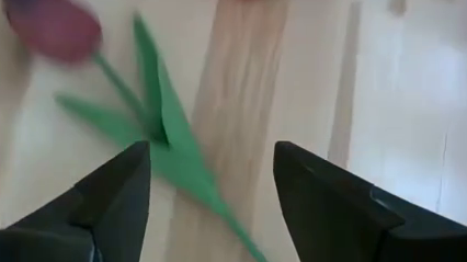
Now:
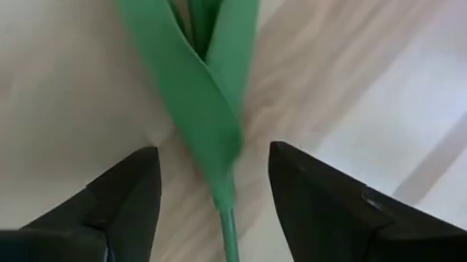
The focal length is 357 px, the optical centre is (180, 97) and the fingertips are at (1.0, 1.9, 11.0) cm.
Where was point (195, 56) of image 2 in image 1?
[159, 141]
